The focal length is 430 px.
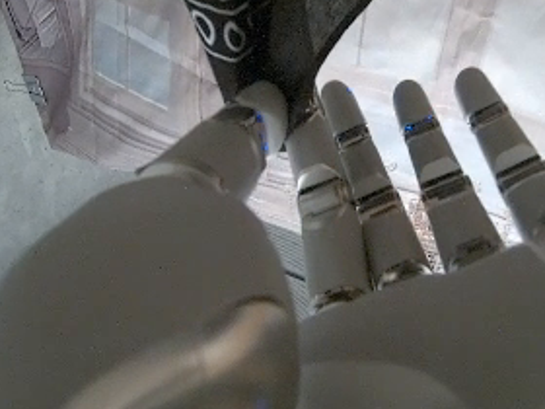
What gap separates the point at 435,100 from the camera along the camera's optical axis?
404 millimetres

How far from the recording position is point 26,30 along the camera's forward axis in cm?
77.1

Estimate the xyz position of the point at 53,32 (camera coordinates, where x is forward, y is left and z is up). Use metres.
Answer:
(0.754, 0.343, 0.258)

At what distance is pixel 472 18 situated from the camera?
346mm

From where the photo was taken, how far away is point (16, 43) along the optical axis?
797 millimetres

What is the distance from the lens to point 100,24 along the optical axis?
0.663 m

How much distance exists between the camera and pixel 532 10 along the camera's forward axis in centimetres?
32.0

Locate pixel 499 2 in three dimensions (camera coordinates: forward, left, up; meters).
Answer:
(0.330, -0.192, 0.158)

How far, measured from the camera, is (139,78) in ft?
2.093

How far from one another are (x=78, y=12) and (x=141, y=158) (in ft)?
0.729

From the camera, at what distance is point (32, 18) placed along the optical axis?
75.1cm

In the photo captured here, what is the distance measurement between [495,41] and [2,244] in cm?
110.2

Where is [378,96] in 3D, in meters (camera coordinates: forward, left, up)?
(0.437, -0.113, 0.105)

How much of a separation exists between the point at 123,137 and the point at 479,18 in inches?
21.40

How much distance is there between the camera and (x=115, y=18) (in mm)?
636
